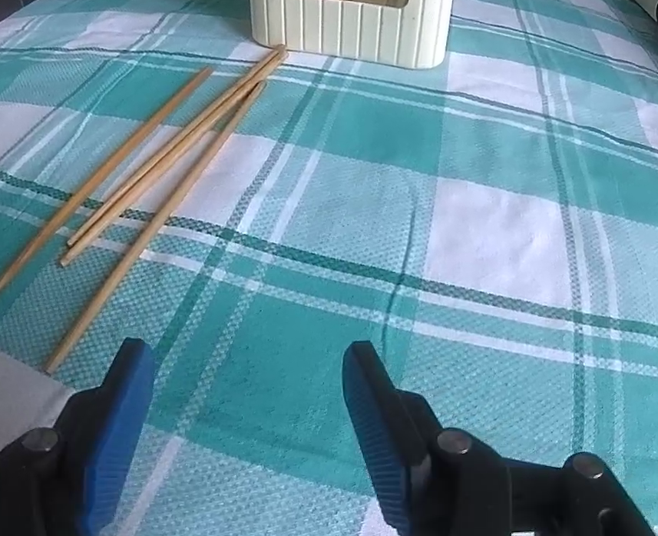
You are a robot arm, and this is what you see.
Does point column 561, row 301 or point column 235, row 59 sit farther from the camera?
Point column 235, row 59

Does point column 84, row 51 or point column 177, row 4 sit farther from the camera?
Point column 177, row 4

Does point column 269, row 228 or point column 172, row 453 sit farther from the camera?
Point column 269, row 228

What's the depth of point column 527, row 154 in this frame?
28.0 cm

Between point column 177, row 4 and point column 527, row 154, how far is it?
37.2 cm

